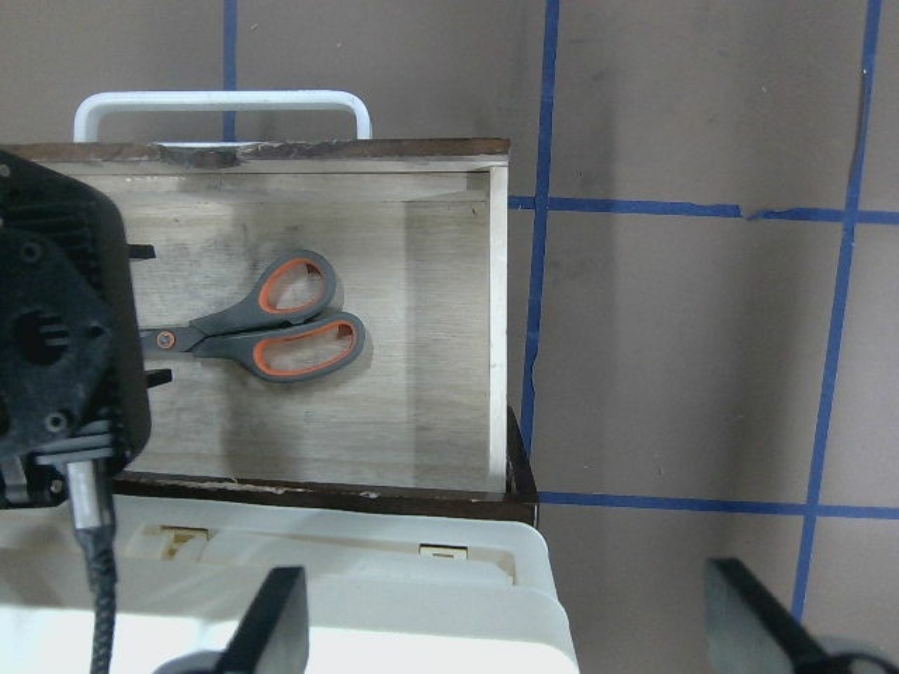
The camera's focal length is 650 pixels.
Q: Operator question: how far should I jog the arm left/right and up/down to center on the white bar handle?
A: 235 millimeters to the left, 179 millimeters up
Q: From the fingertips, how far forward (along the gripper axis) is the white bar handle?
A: around 259 millimeters
